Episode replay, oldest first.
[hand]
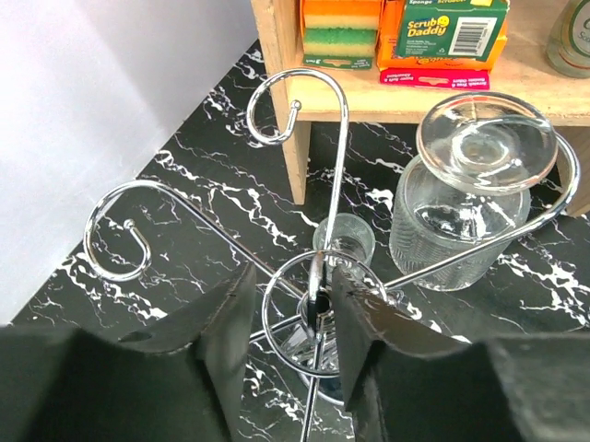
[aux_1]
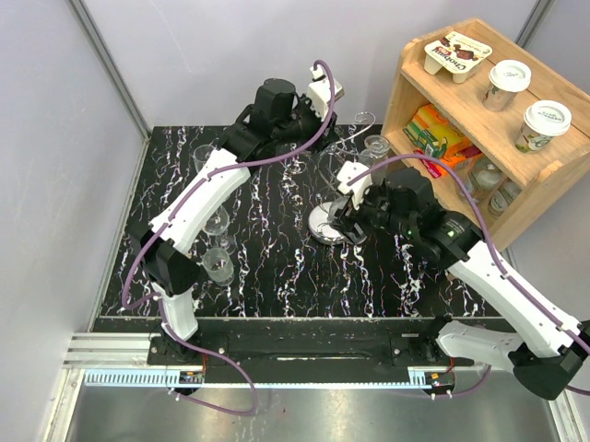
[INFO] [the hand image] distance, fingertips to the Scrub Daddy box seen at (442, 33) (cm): 23.2
